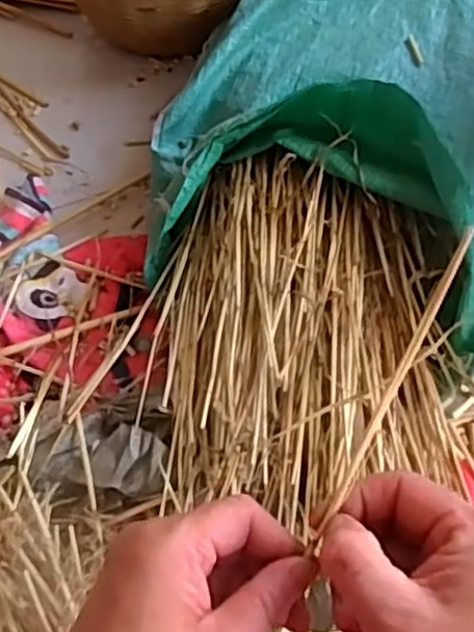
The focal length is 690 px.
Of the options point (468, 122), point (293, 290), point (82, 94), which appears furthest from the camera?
point (82, 94)

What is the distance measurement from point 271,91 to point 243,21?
128mm

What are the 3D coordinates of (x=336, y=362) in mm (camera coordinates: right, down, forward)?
(101, 46, 729)

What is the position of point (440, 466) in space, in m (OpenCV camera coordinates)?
(0.203, 0.148, 0.736)

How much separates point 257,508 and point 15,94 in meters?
0.982

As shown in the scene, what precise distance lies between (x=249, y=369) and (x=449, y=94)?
0.436 m

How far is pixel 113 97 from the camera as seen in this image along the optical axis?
1079 mm

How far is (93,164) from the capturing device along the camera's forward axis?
3.350ft

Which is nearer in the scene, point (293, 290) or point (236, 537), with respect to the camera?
point (236, 537)

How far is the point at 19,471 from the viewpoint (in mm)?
714

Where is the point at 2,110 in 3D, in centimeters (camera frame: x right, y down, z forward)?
(-38.4, -33.5, 107.6)

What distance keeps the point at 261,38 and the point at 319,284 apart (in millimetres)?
387

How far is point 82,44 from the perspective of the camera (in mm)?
1146

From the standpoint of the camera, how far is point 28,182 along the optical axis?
95.9cm

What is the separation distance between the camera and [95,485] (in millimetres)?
714

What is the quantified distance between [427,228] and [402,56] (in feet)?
0.827

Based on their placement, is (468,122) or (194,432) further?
(468,122)

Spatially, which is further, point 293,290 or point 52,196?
point 52,196

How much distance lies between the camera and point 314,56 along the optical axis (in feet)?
2.916

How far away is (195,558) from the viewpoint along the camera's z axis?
28.7cm

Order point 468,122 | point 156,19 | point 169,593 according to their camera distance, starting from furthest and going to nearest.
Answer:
point 156,19 → point 468,122 → point 169,593

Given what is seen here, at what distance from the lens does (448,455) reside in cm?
73.6

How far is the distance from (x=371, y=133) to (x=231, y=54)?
25.6cm
